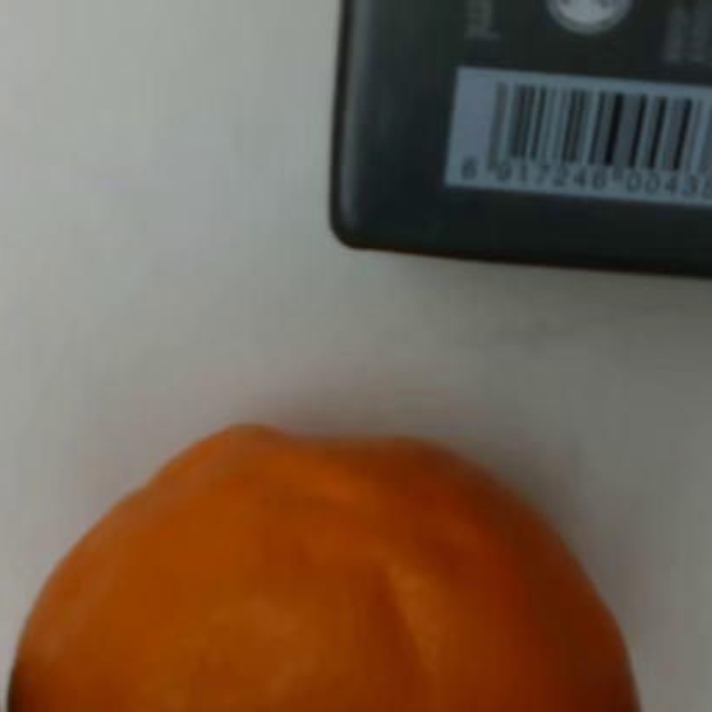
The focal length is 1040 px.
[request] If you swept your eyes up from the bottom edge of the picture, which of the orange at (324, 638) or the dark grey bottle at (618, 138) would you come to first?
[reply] the orange
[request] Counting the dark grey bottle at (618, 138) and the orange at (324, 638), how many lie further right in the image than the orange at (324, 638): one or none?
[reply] one
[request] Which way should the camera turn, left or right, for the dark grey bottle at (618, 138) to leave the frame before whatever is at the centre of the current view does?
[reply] left
